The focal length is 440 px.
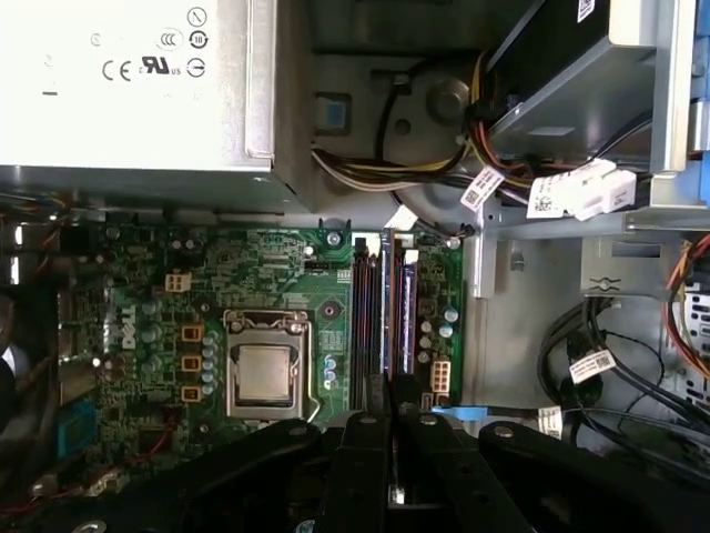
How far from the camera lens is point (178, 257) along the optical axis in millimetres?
262

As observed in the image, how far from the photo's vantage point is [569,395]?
0.869 ft

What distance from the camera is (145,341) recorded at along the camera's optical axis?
0.840 feet

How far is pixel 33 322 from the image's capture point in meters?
0.198

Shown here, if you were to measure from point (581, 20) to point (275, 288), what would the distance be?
0.196 metres

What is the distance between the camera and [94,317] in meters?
0.264

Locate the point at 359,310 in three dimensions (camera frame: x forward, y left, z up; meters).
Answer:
(0.260, -0.003, -0.023)

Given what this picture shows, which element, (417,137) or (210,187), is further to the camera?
(417,137)

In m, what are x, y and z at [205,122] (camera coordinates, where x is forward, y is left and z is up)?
(0.119, 0.041, 0.041)

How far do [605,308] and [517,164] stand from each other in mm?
116

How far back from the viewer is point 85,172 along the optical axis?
12.9 centimetres

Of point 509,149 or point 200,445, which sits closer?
point 509,149

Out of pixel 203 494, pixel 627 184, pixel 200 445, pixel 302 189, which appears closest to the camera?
pixel 203 494

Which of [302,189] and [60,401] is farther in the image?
[60,401]

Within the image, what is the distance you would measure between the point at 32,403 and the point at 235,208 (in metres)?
0.135

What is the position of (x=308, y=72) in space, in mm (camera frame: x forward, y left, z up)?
(228, 24, 104)

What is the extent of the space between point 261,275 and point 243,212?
40mm

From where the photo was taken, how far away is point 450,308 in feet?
0.855

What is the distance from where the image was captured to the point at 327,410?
0.269m

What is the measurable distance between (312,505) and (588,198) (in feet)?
0.419

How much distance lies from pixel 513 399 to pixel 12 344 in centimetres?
27.7

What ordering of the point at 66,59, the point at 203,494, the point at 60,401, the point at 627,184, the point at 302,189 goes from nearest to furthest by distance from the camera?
the point at 203,494
the point at 66,59
the point at 627,184
the point at 302,189
the point at 60,401

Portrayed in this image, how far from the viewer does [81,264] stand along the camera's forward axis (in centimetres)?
25.4
